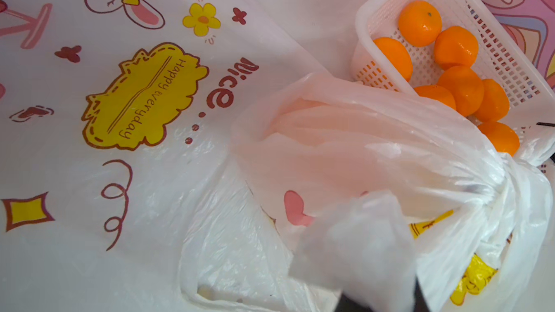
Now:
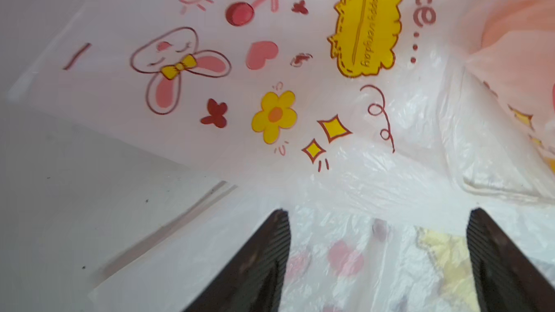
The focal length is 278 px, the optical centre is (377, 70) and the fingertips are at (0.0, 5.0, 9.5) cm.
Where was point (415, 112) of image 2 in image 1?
[170, 199]
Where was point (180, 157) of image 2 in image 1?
out of view
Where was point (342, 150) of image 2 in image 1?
[25, 242]
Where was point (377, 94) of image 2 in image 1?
[125, 173]
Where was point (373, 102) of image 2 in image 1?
[114, 181]
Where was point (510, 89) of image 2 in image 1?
[261, 191]
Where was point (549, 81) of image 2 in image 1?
[282, 190]
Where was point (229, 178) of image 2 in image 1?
out of view
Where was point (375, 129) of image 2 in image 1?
[100, 216]
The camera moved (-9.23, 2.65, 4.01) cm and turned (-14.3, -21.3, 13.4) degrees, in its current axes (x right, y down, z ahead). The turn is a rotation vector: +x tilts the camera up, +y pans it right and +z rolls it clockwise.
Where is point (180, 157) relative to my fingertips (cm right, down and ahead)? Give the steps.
Match in image 1: out of view, so can't triangulate
Estimated depth ≈ 22.2 cm
Right of the camera ≈ -15.8 cm
Down from the camera ≈ 6.5 cm
Offset = (right, down, depth) − fingertips = (-15.8, 6.5, 22.2) − (0.0, 5.0, 9.5) = (-15.8, 1.5, 12.7) cm
Would the fingertips close on that exact spot? no
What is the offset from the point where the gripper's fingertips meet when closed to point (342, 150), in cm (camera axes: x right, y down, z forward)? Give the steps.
Match in image 1: (25, 242)
Lens distortion: small
Corrected for the turn = (25, 242) rotated by (14.3, 21.3, -13.4) degrees = (257, 167)
Disparity in x = 257 − 342 = -85 px
Pixels from centre = 257 − 377 = -120 px
Depth = (focal length × move right − pixels from centre × move ahead) / disparity = (278 × (-9.23) − (-120) × 4.01) / (-85) = (-2565.94 − (-481.2)) / (-85) = -2084.74 / (-85) = 24.5 cm
Right of the camera ≈ -3.0 cm
Down from the camera ≈ 6.6 cm
Offset = (right, down, depth) − fingertips = (-3.0, 6.6, 24.5) − (0.0, 5.0, 9.5) = (-3.0, 1.6, 15.0) cm
Would the fingertips close on that exact spot? no
